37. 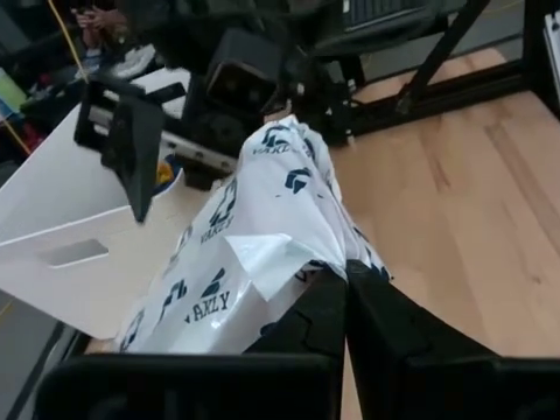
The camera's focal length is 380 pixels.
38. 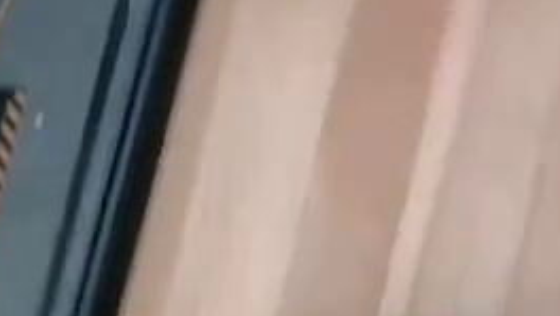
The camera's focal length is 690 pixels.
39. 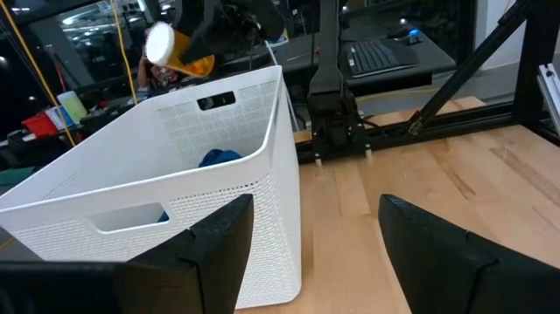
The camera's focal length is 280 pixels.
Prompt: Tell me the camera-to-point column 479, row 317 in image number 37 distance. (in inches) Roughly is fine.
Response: The camera is 15 in from point column 479, row 317 in image number 37.

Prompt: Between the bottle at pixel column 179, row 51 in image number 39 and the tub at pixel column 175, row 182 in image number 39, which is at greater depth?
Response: the bottle

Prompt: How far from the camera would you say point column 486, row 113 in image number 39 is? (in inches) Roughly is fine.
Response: About 23 in from the camera.

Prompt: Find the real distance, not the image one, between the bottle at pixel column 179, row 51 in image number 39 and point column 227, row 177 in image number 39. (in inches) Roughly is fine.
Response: I'd say 7 in.

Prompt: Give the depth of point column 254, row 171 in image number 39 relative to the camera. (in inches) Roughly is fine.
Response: I'd estimate 9 in.

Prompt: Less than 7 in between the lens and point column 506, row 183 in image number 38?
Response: No.

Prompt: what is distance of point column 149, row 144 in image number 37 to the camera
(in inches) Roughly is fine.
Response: About 9 in.

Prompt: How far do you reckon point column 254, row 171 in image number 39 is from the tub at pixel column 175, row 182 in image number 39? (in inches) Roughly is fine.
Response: I get 3 in.

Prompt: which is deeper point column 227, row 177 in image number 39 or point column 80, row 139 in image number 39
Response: Point column 80, row 139 in image number 39 is further.

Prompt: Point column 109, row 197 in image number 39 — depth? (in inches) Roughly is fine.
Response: Its depth is about 10 in.

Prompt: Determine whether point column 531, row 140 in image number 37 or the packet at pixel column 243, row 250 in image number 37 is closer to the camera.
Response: The packet at pixel column 243, row 250 in image number 37 is closer.

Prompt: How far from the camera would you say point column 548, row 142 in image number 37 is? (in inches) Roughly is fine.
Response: It's 20 in away.

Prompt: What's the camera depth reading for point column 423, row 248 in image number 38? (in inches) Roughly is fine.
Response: Its depth is about 10 in.

